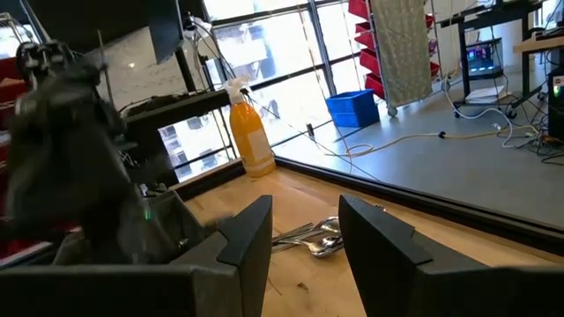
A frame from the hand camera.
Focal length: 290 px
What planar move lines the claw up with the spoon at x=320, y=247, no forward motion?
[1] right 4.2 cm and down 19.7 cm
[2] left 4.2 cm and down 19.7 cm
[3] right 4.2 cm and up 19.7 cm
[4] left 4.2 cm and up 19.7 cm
1
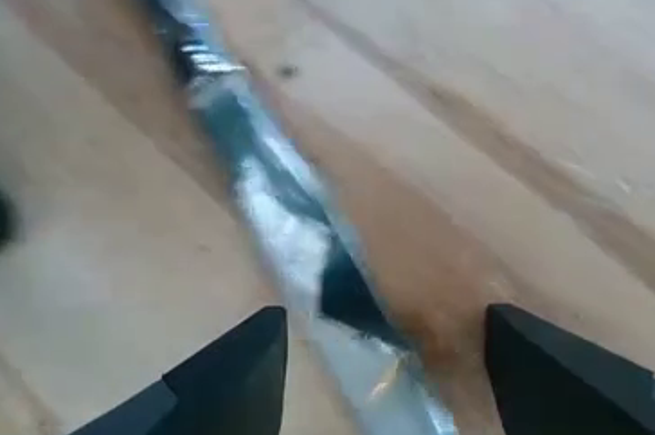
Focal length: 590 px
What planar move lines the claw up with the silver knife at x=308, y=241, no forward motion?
left 1.7 cm and up 1.1 cm
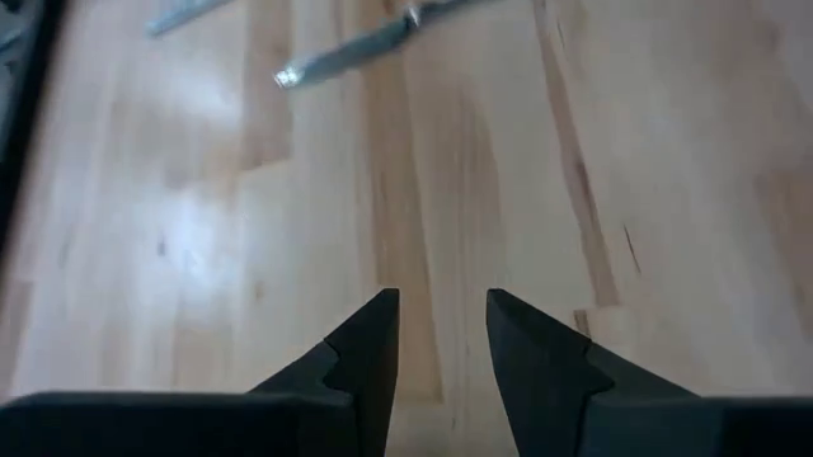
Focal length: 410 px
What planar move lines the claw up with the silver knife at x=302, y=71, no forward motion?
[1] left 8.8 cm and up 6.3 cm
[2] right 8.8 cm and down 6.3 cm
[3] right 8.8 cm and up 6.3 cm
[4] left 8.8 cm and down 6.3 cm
1
